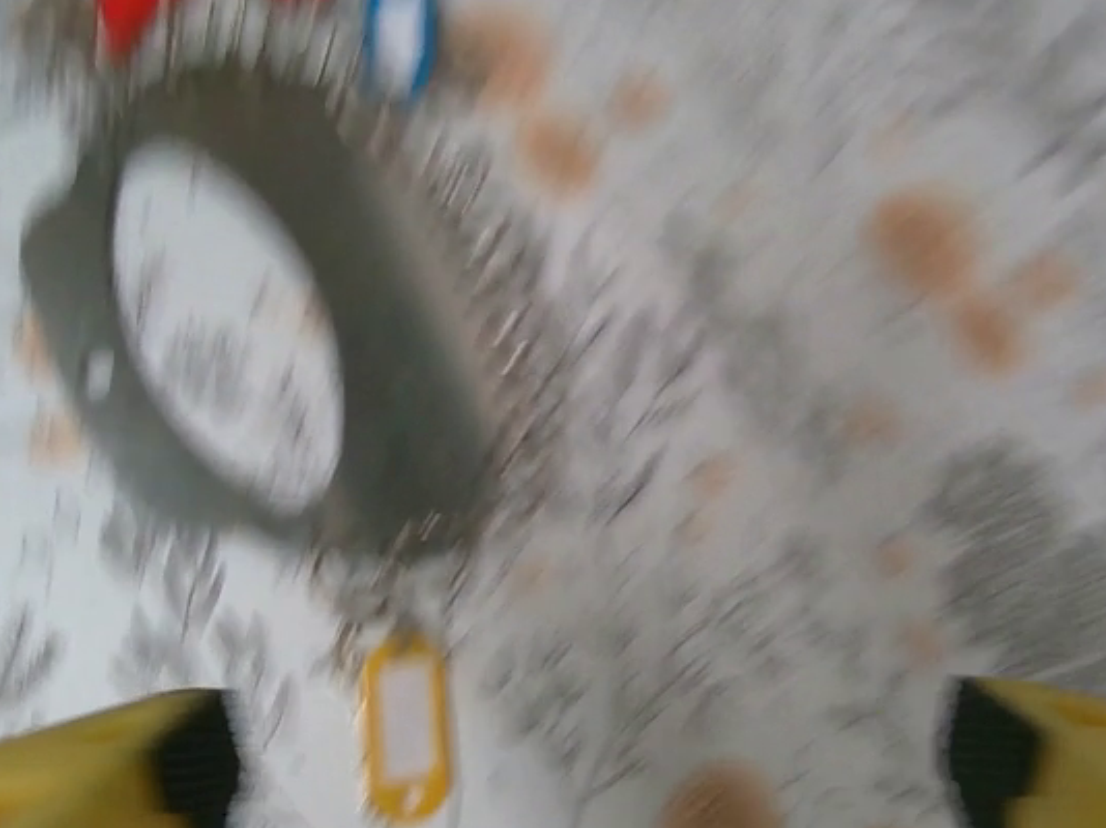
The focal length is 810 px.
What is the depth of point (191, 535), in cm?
21.8
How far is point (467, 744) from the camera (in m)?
0.224
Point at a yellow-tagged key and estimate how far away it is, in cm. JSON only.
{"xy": [404, 690], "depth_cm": 22.3}
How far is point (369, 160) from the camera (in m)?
0.256
